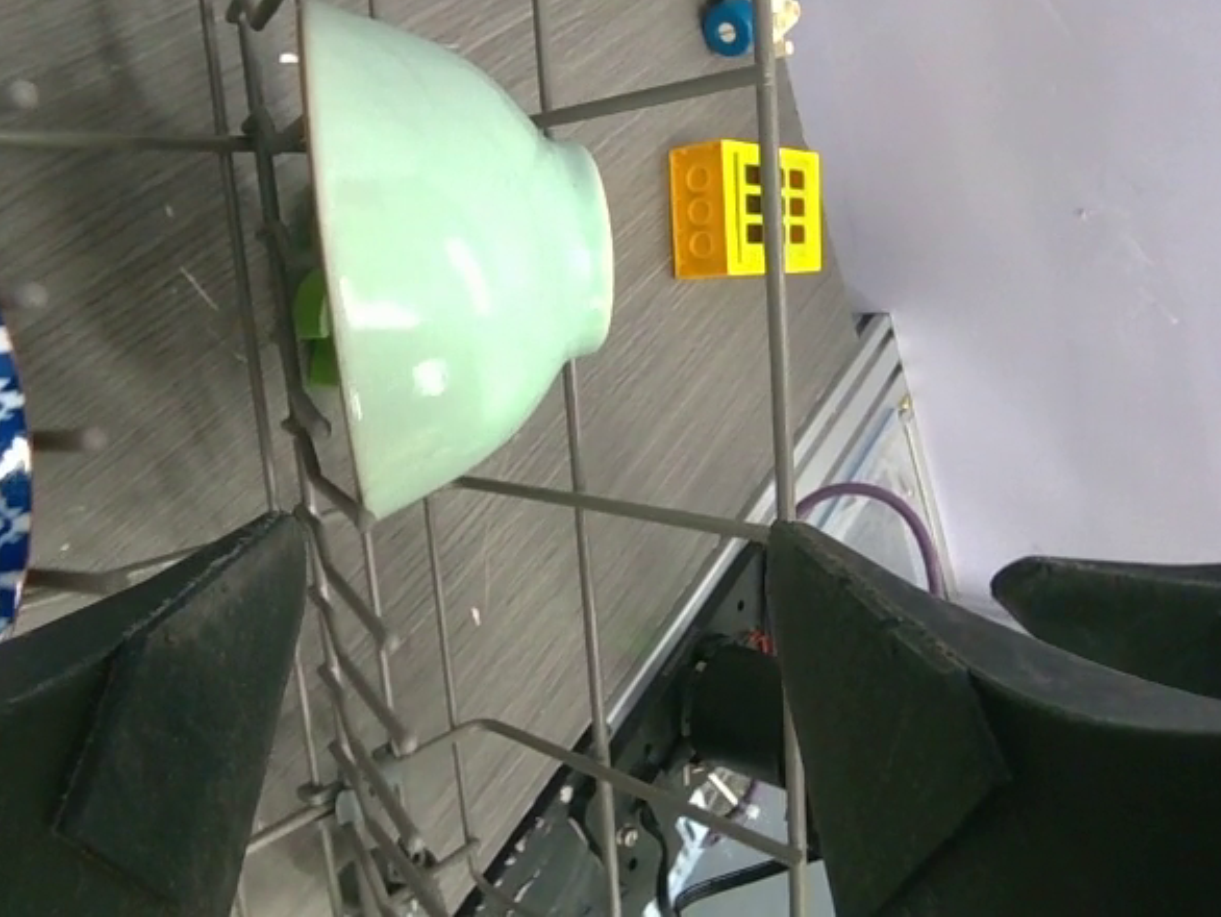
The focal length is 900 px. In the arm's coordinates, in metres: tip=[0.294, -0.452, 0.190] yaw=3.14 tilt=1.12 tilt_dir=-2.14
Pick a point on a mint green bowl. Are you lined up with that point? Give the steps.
Mint green bowl: at (446, 282)
Going straight down, the gripper lands at: (377, 511)
Offset right in the picture ≈ 0.004 m
Offset up in the picture ≈ 0.044 m
Picture right, in the arm's axes = (cos(yaw), sin(yaw)) = (cos(3.14), sin(3.14)) = (-1.000, 0.002)
Picture up, in the arm's axes = (-sin(yaw), cos(yaw)) = (-0.002, -1.000)
Move = offset right · picture right + offset up · picture up = 0.004 · (-1.000, 0.002) + 0.044 · (-0.002, -1.000) = (-0.004, -0.044) m
Target = tip + move = (0.294, -0.452) + (-0.004, -0.044) = (0.290, -0.496) m
Distance to move = √((-0.004)² + (-0.044)²) = 0.044 m
Lined up (within 0.02 m)? 0.044 ≥ 0.02, so no
